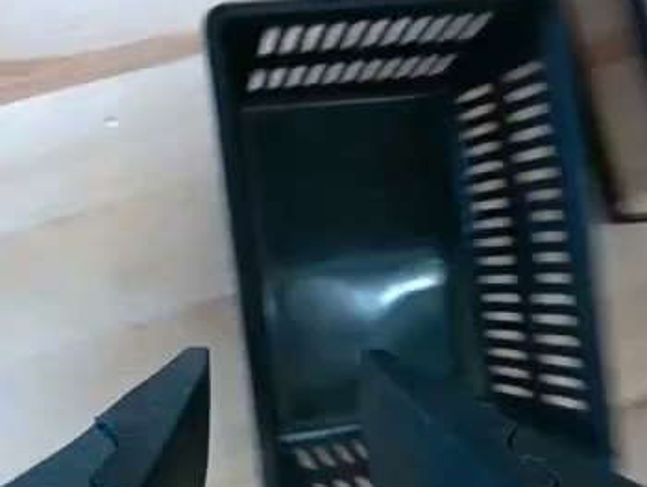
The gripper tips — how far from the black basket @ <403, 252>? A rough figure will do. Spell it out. thirteen centimetres
